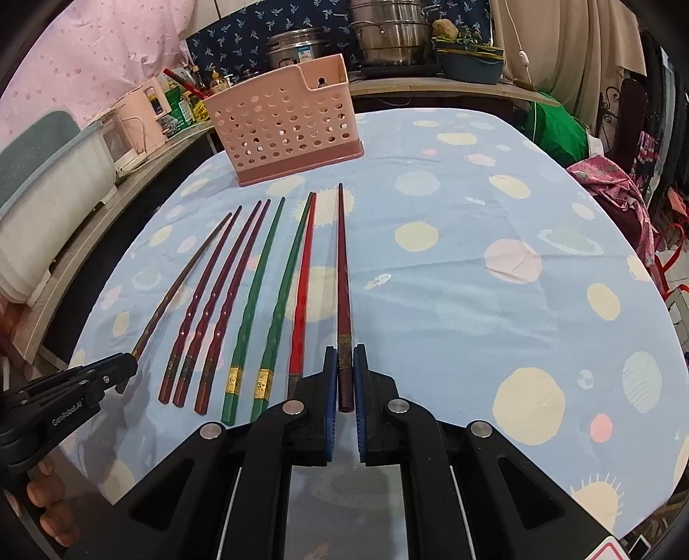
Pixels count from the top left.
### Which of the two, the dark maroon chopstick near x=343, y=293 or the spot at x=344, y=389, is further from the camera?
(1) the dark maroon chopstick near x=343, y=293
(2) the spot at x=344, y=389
1

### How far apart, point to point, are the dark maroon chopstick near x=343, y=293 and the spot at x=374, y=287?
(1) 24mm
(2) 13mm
1

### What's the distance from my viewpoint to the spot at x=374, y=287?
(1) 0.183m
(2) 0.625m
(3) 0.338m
1

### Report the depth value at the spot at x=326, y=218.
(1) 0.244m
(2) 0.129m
1

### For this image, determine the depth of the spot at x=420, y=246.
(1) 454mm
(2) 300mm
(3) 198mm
3

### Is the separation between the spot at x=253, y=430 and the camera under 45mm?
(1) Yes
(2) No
2

